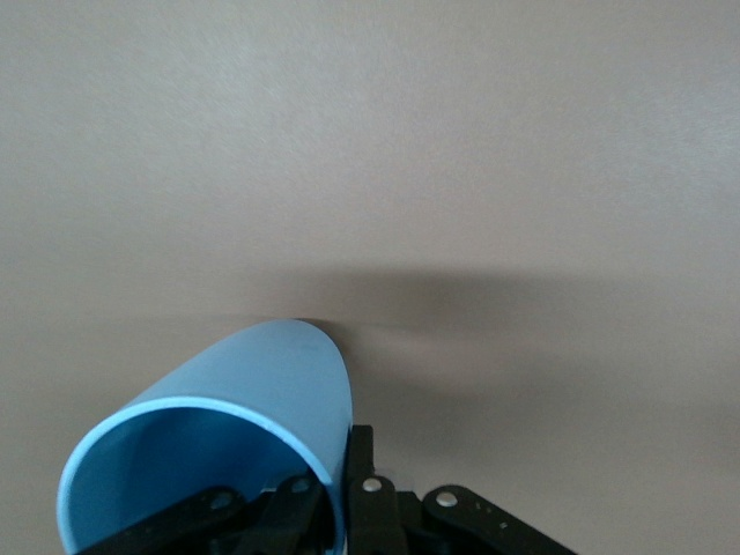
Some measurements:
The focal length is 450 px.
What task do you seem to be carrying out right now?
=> I seem to be picking up or moving a blue cup with my gripper.
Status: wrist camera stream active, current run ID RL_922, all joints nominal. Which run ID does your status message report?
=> The reported run ID is RL_922.
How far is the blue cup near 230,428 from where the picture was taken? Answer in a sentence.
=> The depth at the blue cup near 230,428 is 191 mm.
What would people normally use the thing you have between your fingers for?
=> It is a cup, normally used for holding drinks.
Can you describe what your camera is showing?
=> A light blue cup lies tilted with its open end facing the camera, with a black gripper finger inside it and another outside, against a plain greyish-beige surface.
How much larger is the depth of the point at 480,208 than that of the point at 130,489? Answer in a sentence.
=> The camera's distance to the point at 480,208 is greater than its distance to the point at 130,489 by 76 mm.
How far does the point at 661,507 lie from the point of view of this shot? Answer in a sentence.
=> The distance from the camera to the point at 661,507 is 259 mm.
